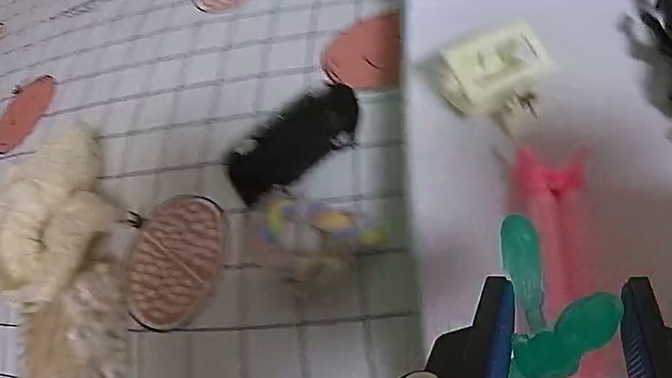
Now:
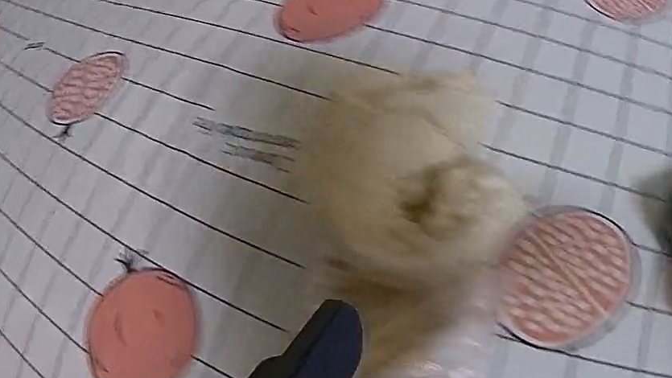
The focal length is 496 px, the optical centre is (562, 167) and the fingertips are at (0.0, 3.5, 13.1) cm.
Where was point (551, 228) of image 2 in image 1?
[160, 223]
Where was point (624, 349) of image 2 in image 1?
[227, 311]
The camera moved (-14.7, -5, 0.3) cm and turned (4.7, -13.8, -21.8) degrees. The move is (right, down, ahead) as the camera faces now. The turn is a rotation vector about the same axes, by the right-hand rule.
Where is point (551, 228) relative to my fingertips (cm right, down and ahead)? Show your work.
Match in image 1: (160, 223)
Lens distortion: too large to triangulate
Estimated depth ~ 22.6 cm
Right of the camera = (x - centre x) * depth / focal length = (551 - 562) * 22.6 / 496 = -0.5 cm
Down from the camera = (y - centre y) * depth / focal length = (228 - 167) * 22.6 / 496 = 2.8 cm
From the fingertips = (right, down, depth) - fingertips = (-0.5, 2.8, 22.6) - (0.0, 3.5, 13.1) = (-0.5, -0.7, 9.5) cm
Between the fingers? no
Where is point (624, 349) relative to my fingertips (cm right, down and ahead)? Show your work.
Match in image 1: (227, 311)
Lens distortion: too large to triangulate
Estimated depth ~ 20.1 cm
Right of the camera ~ 2.7 cm
Down from the camera ~ 7.8 cm
From the fingertips = (right, down, depth) - fingertips = (2.7, 7.8, 20.1) - (0.0, 3.5, 13.1) = (2.7, 4.3, 7.0) cm
Between the fingers? no
